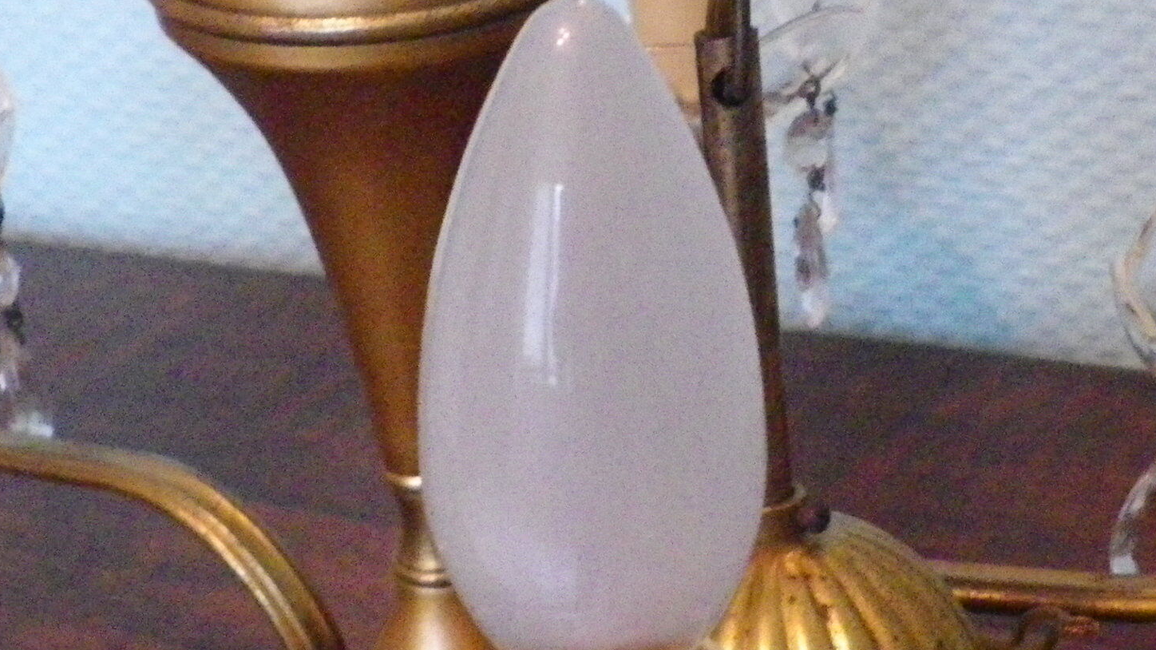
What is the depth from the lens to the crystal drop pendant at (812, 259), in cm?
60.8
